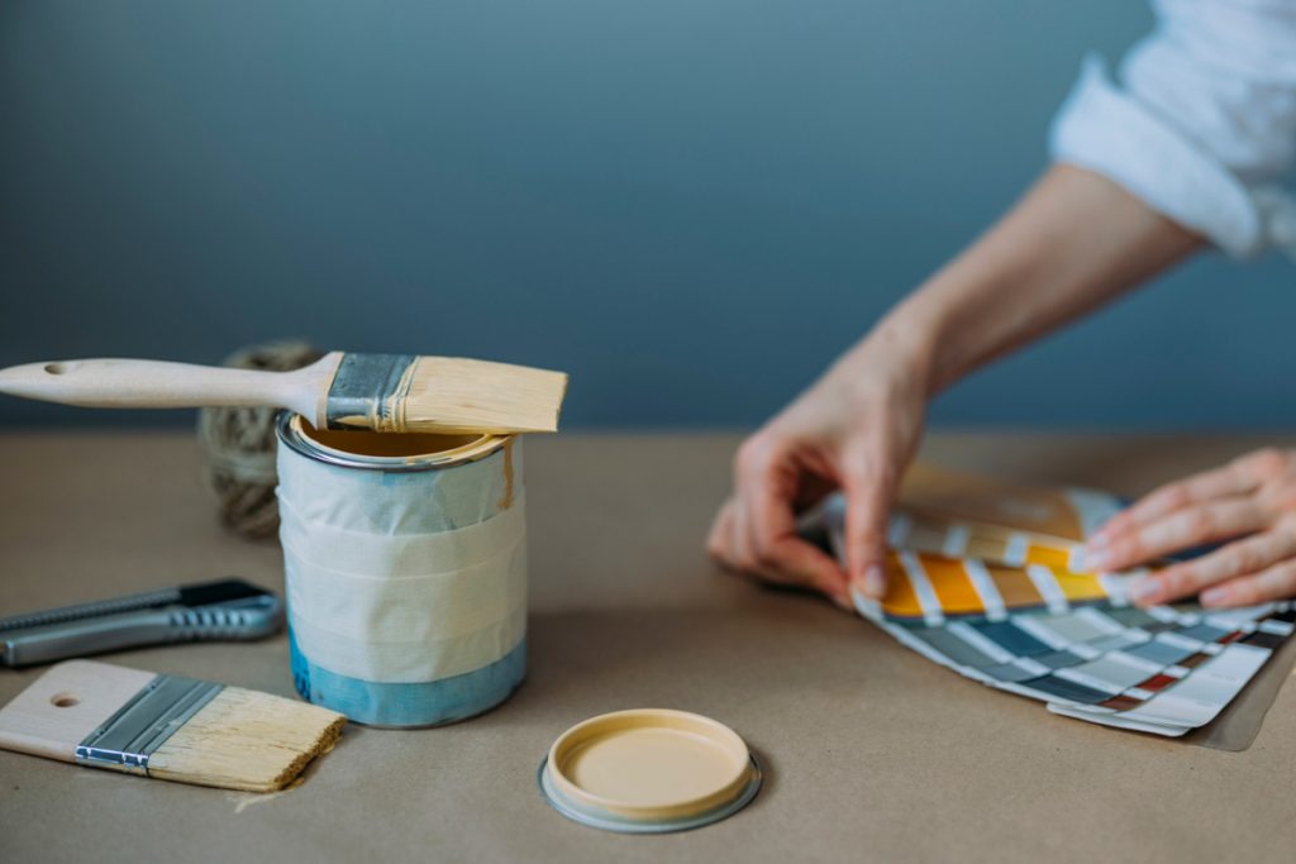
Camera-to-paint can lid range in cm? Answer: 90.9 centimeters
The ball of twine, length end to end in cm? Answer: 9.3 centimeters
Give me the width of the open paint can at pixel (401, 572), please. I need it in cm. Answer: 10.1 centimeters
Need depth of the ball of twine from the camera. I need it in cm. Answer: 107.5 centimeters
